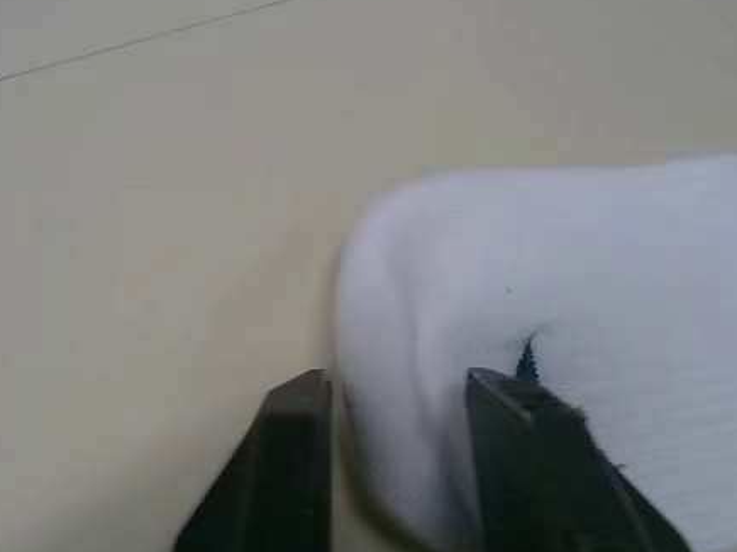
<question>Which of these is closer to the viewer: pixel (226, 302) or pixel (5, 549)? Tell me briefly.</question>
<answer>The closer one is pixel (5, 549).</answer>
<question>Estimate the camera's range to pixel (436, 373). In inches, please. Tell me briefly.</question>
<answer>Its depth is about 3.9 inches.</answer>
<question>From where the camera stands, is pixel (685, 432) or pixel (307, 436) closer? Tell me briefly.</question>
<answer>I'd say pixel (307, 436).</answer>
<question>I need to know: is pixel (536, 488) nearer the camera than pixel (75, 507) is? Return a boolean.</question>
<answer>True</answer>
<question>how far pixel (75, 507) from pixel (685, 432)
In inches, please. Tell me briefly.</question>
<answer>Estimated: 3.7 inches.</answer>
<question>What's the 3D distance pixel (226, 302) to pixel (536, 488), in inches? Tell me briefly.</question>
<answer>~2.8 inches</answer>
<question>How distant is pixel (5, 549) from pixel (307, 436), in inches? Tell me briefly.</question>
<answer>It's about 2.1 inches.</answer>
